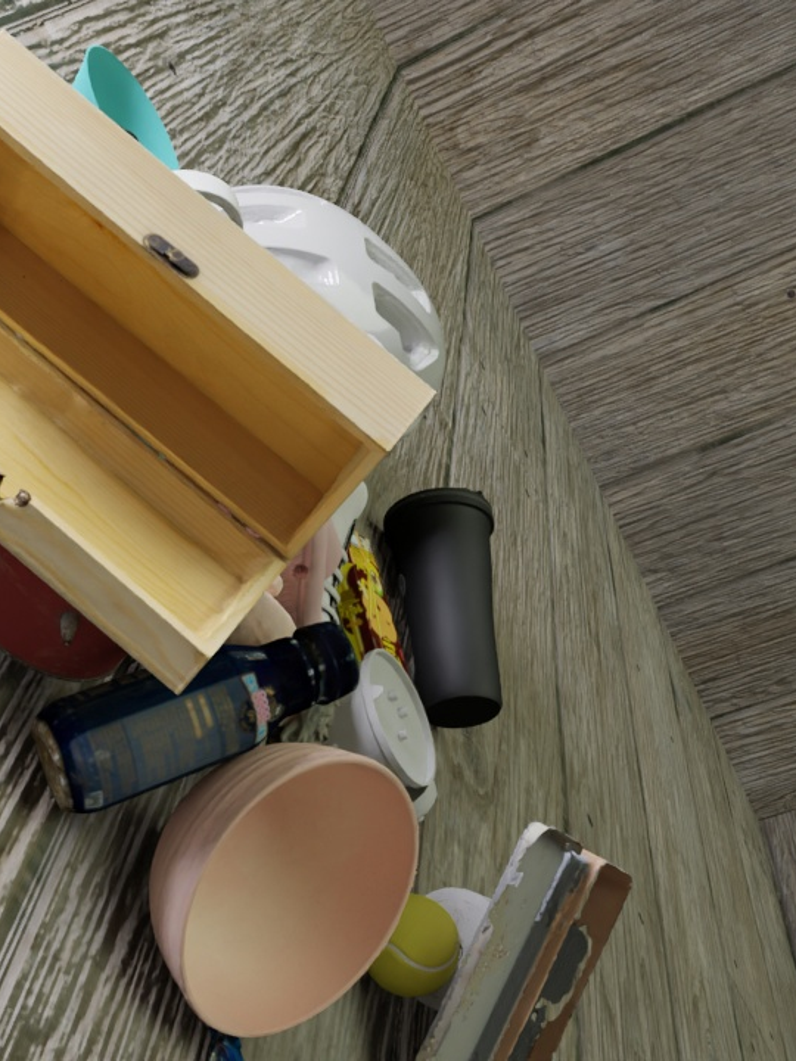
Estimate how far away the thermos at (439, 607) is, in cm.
125.3
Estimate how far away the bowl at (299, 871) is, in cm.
69.1
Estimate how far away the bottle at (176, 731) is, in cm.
65.6
